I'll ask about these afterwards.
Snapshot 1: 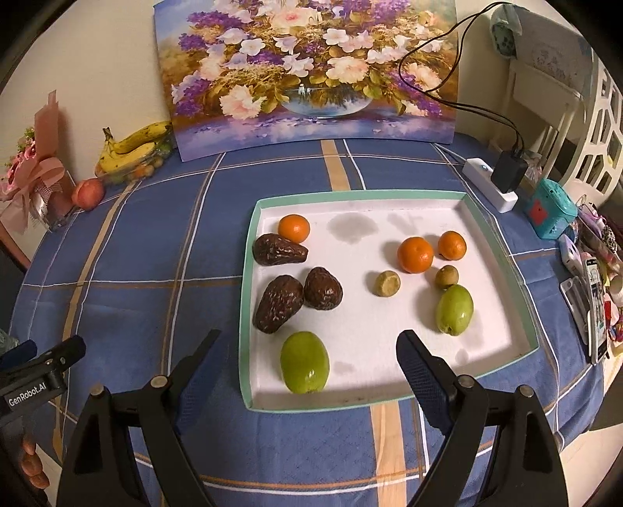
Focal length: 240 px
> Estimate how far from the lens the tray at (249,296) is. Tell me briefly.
Close to 22.2 centimetres.
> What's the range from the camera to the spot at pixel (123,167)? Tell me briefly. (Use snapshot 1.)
About 36.9 centimetres.
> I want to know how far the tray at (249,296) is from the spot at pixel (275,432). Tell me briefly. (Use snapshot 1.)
That's roughly 12.9 centimetres.
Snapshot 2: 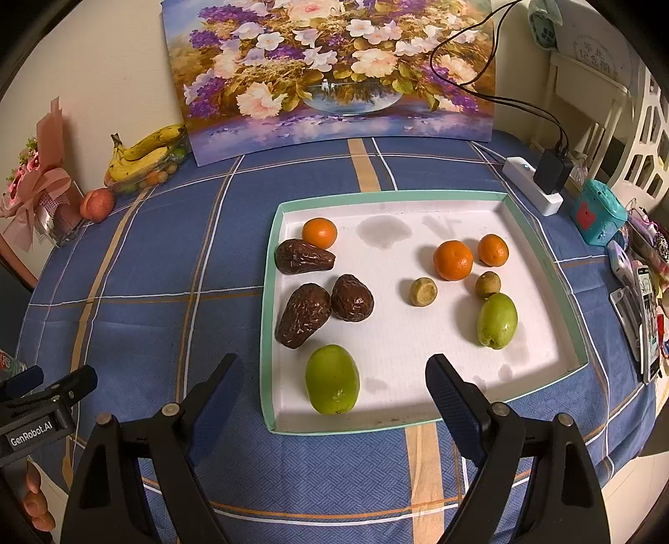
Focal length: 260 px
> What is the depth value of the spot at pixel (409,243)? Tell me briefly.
Looks like 26.6 centimetres.
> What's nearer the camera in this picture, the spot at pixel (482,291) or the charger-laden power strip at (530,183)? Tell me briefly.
Pretty sure it's the spot at pixel (482,291).
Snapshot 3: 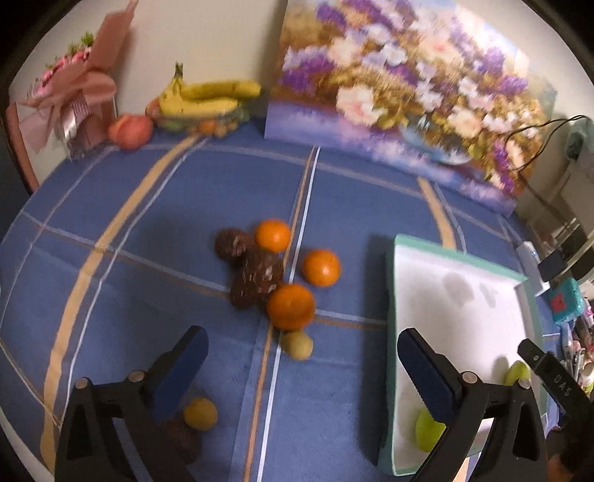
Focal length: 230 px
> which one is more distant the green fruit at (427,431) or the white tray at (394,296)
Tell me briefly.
That would be the white tray.
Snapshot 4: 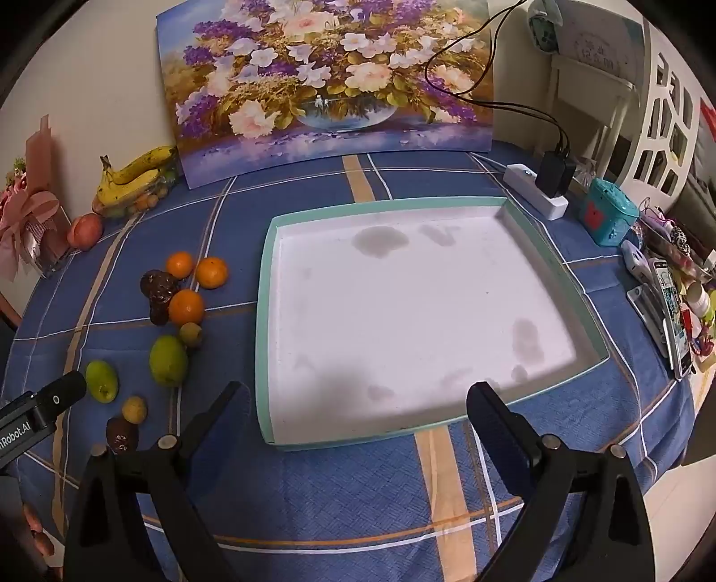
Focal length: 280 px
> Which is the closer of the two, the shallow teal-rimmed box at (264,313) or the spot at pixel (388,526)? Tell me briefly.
The spot at pixel (388,526) is nearer.
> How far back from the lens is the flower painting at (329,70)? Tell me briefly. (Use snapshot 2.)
About 31.3 centimetres.
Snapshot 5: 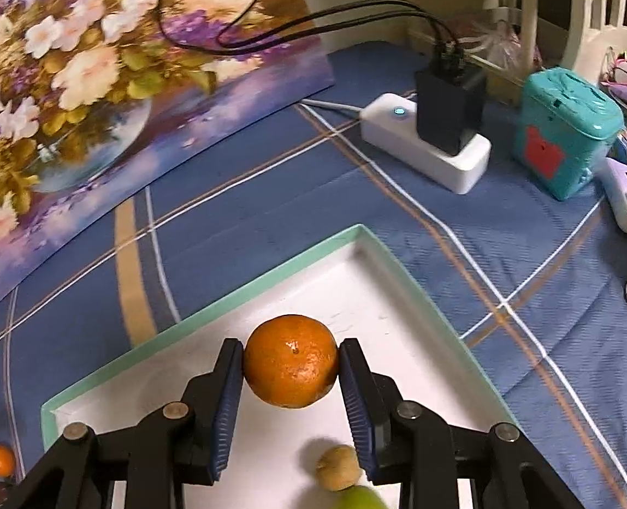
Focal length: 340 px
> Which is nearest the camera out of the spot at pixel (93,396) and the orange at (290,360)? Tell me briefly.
The orange at (290,360).
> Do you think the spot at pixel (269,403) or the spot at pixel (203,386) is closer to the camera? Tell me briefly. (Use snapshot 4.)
The spot at pixel (269,403) is closer to the camera.
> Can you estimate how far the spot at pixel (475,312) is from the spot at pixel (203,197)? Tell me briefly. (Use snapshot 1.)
Around 40.2 centimetres.
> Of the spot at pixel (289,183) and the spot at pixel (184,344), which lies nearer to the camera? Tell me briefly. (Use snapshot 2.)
That's the spot at pixel (184,344).
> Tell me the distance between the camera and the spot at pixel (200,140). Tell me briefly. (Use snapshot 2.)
Approximately 38.0 centimetres.
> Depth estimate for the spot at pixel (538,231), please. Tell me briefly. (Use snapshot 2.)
The camera is 26.2 centimetres from the spot at pixel (538,231).
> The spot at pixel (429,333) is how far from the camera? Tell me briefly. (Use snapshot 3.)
20.1 centimetres from the camera.
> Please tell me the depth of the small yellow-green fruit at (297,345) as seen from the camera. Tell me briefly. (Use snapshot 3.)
Estimated at 16.3 centimetres.
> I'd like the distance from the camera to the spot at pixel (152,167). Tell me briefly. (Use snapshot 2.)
I'd estimate 37.4 centimetres.
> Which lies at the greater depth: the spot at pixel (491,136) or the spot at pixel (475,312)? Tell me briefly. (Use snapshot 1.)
The spot at pixel (491,136) is further.
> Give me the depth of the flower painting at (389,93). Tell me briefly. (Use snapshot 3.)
Roughly 28.3 centimetres from the viewpoint.
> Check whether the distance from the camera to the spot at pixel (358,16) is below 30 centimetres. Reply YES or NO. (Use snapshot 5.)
NO
